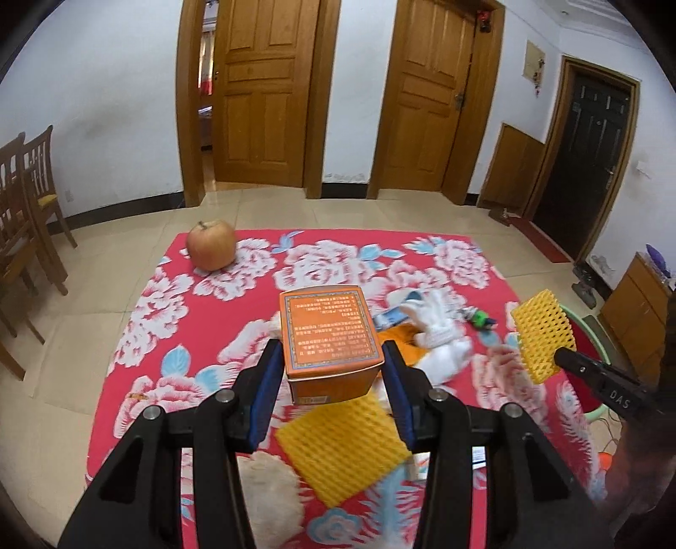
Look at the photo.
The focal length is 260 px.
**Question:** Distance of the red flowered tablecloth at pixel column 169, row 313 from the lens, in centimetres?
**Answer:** 26.0 cm

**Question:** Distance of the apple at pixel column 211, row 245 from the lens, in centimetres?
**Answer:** 29.2 cm

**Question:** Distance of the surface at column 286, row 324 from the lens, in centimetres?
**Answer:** 11.6 cm

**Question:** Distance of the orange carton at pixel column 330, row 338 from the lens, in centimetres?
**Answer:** 11.3 cm

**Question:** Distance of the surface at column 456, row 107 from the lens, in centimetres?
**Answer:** 174.0 cm

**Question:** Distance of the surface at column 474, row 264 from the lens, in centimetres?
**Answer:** 40.0 cm

